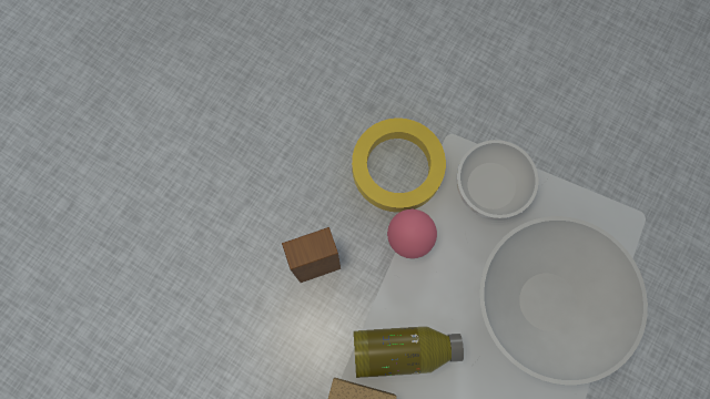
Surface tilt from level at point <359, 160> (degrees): 0°
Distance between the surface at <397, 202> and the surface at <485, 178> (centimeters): 11.4 cm
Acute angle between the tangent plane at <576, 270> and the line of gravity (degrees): 53°
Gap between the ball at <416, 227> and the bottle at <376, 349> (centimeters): 7.6 cm
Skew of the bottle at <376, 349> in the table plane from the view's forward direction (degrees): 86°
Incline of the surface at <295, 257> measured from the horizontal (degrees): 0°
